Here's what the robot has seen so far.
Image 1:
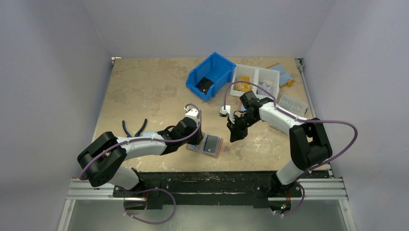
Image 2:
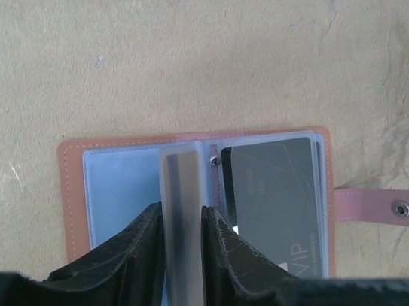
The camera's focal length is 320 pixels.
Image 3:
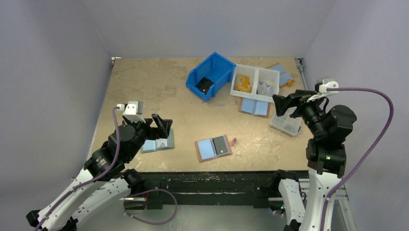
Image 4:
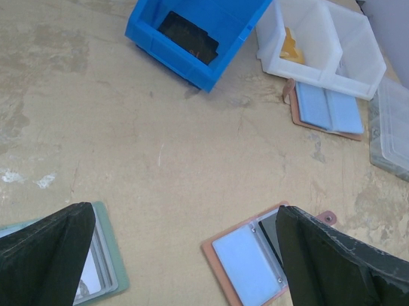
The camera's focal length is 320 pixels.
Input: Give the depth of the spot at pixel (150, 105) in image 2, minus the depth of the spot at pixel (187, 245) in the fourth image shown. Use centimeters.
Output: -23.1 cm.
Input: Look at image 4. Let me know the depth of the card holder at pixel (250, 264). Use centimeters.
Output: 41.6 cm.
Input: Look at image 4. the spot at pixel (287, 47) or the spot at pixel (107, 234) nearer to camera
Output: The spot at pixel (107, 234).
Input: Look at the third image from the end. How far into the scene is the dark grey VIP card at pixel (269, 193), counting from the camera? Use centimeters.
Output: 18.3 cm.
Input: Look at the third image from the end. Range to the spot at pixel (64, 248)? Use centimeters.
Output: 16.0 cm.
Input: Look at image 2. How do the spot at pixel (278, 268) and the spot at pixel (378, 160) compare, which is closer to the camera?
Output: The spot at pixel (278, 268).
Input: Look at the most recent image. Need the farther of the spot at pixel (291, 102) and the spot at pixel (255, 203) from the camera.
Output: The spot at pixel (291, 102).
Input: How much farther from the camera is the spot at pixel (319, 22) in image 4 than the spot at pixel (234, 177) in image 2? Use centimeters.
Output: 44.8 cm.
